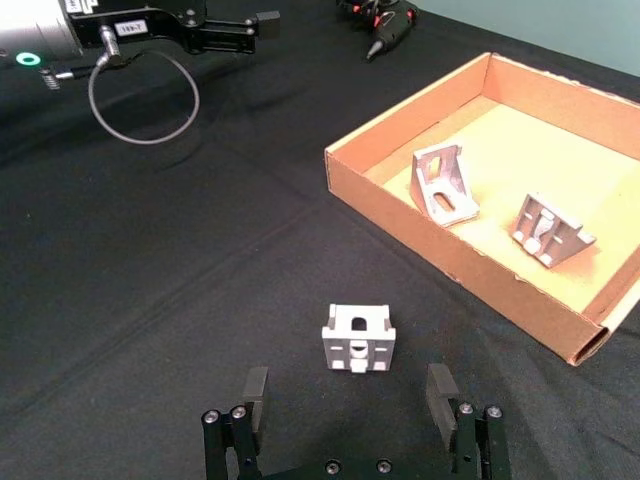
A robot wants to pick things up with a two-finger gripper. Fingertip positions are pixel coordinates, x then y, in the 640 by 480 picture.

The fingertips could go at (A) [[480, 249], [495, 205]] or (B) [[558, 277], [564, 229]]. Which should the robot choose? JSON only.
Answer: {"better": "B", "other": "slips"}

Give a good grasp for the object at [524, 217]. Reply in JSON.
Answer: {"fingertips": [[510, 214], [566, 274]]}

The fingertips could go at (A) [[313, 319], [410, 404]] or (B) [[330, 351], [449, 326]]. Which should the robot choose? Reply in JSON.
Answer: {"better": "A", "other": "finger_hits_object"}

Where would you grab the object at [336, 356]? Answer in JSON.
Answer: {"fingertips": [[357, 409], [358, 319]]}

